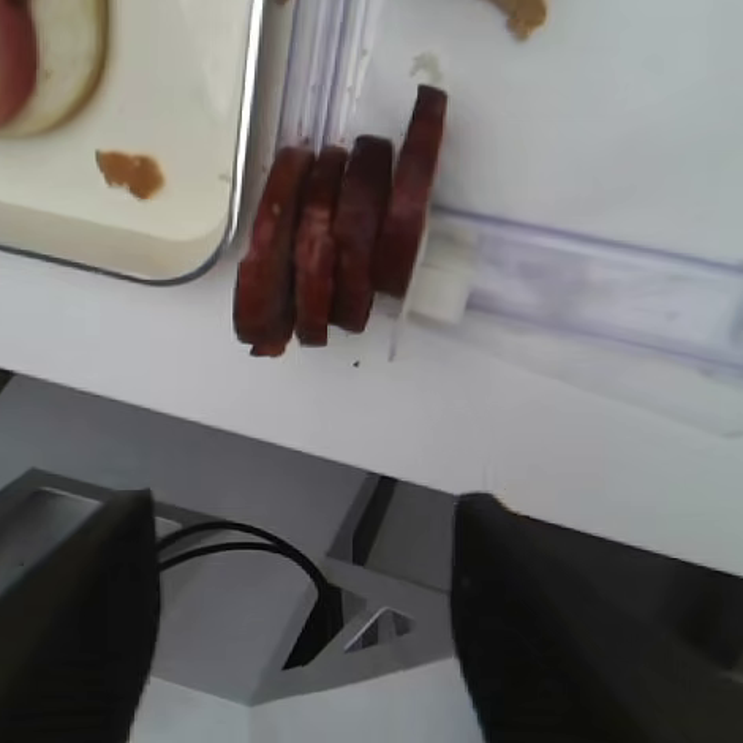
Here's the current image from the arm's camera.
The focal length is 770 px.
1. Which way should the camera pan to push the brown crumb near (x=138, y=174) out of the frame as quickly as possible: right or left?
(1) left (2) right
(2) right
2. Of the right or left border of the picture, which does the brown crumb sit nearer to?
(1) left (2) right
(1) left
